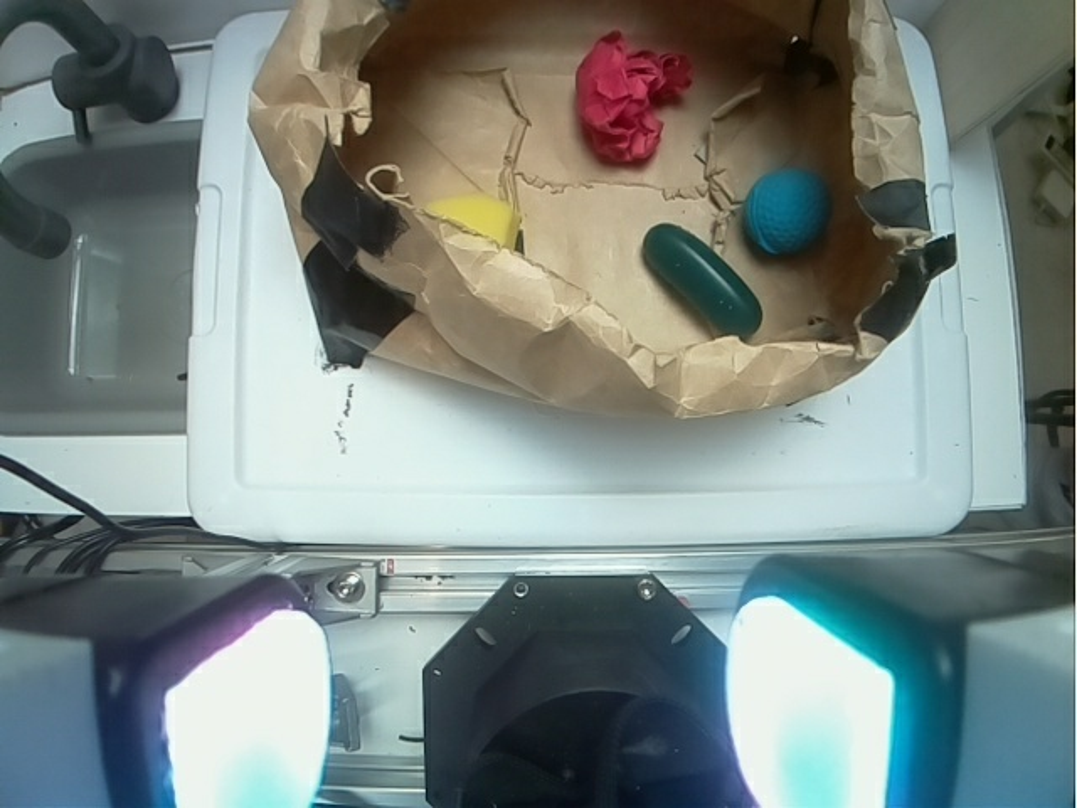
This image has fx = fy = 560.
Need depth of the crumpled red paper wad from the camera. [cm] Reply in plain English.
The distance from the camera to the crumpled red paper wad is 25 centimetres.
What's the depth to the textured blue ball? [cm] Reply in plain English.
Judging by eye, the textured blue ball is 26 centimetres from the camera.
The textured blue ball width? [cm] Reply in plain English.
The width across the textured blue ball works out to 4 centimetres.
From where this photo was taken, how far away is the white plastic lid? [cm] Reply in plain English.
The distance between the lens and the white plastic lid is 28 centimetres.
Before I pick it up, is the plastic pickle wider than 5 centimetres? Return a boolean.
False
